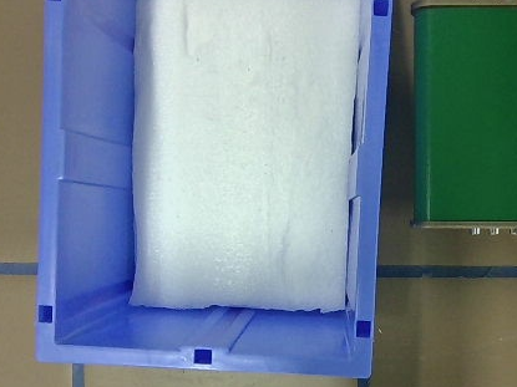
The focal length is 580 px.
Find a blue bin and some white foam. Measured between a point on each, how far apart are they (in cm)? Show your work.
Blue bin: at (89, 324), depth ≈ 38.3 cm
White foam: at (246, 59), depth ≈ 44.1 cm
Difference in the image plane ≈ 21.6 cm
Depth difference = 44.1 - 38.3 = 5.8 cm
Straight-line distance = sqrt(difference in the image plane^2 + depth difference^2) = sqrt(21.6^2 + 5.8^2) = 22.4 cm
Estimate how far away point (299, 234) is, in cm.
44.7
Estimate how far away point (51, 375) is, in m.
0.48
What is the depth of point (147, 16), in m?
0.44
